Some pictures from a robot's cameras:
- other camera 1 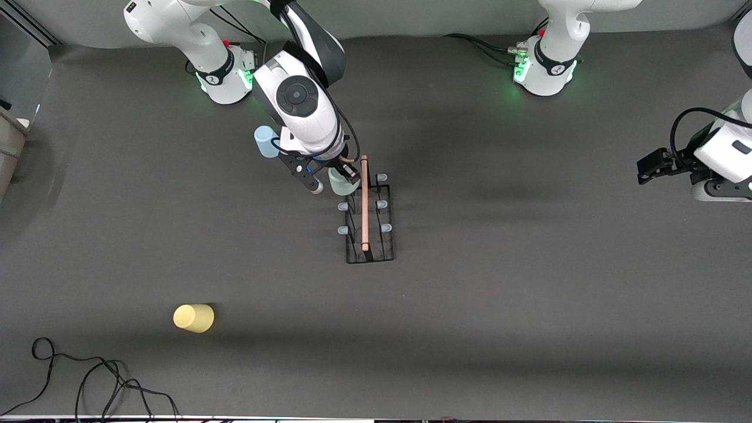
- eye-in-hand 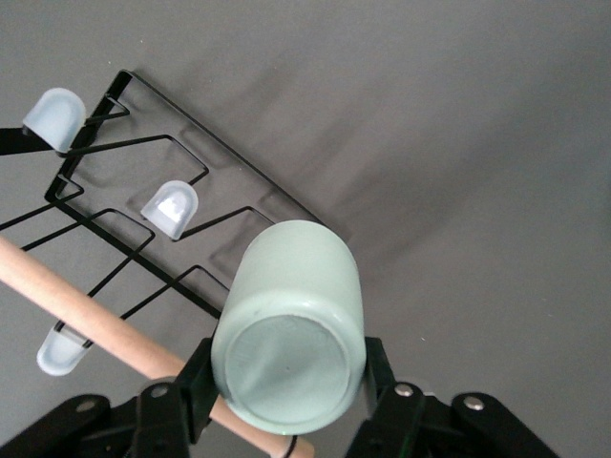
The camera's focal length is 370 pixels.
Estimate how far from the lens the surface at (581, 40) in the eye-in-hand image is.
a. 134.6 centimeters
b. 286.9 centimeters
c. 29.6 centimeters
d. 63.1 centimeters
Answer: c
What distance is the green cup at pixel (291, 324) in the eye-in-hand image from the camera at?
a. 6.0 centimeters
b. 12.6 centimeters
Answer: b
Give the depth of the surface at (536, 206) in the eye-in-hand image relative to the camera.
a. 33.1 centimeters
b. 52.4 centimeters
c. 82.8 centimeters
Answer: a
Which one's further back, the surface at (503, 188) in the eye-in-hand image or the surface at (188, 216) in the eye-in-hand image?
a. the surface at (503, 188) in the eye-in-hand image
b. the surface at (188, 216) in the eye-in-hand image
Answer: a
